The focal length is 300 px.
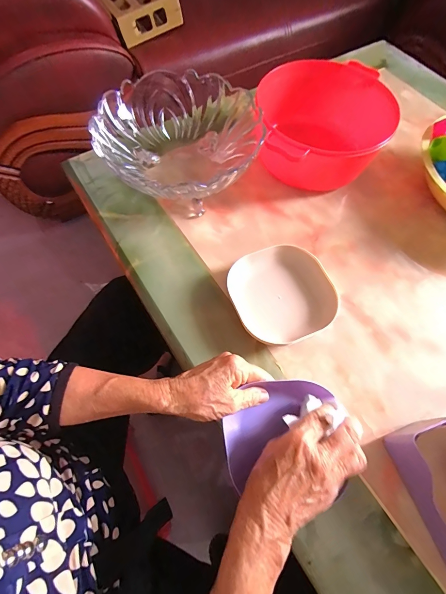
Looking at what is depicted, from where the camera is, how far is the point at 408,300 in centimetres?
41.7

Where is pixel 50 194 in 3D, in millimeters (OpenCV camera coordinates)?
(-545, -324, 947)

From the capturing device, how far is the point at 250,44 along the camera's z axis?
0.922 metres

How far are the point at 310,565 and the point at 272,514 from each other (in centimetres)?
10.9

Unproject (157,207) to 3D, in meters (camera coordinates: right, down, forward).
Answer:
(-0.103, -0.142, 0.474)

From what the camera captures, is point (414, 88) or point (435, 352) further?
point (414, 88)

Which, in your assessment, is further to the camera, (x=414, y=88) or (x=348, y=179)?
(x=414, y=88)

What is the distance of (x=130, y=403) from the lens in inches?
11.64

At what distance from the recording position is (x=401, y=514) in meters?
0.313

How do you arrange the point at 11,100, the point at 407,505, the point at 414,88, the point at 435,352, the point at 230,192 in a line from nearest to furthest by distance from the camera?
the point at 407,505 → the point at 435,352 → the point at 230,192 → the point at 414,88 → the point at 11,100

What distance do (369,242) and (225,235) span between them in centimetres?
22.2

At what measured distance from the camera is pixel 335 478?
0.871 feet

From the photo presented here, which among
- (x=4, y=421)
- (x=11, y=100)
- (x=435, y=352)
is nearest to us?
(x=4, y=421)

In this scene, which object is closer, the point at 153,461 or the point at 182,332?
the point at 182,332

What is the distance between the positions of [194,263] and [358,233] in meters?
0.260

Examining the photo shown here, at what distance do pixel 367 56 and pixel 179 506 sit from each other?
3.808ft

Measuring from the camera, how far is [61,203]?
0.981 m

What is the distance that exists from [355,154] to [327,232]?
0.365ft

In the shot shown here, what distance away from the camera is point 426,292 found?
421 millimetres

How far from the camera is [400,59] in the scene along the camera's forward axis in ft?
2.229

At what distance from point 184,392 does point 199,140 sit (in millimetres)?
411

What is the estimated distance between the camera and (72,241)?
1037mm

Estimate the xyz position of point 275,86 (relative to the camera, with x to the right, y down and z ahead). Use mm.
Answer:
(86, -347, 493)
